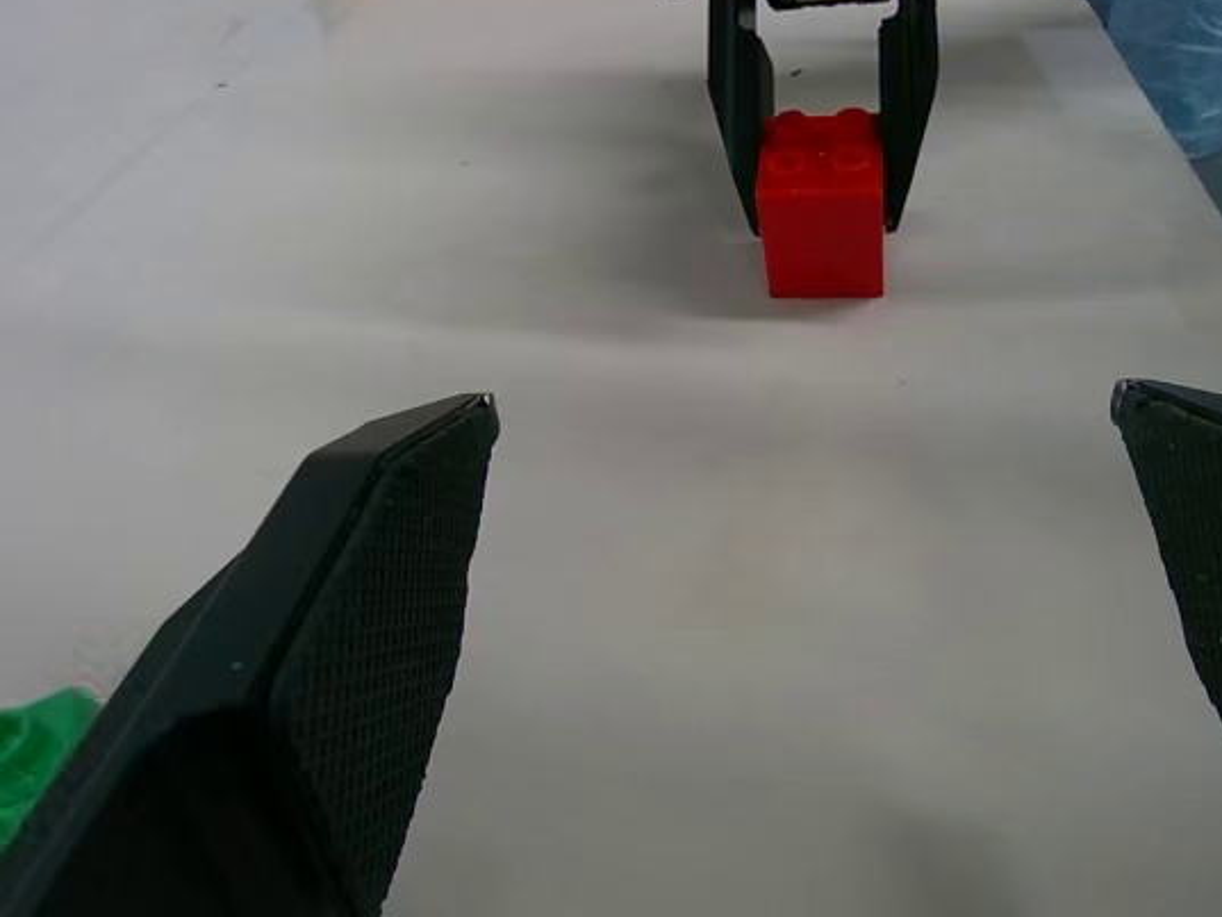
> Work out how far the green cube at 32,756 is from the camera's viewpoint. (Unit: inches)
~5 in
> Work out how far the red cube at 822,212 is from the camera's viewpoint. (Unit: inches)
~9 in
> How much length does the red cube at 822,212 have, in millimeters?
~48 mm
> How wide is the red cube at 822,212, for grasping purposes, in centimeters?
~3 cm
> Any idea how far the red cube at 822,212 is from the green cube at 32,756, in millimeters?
~181 mm
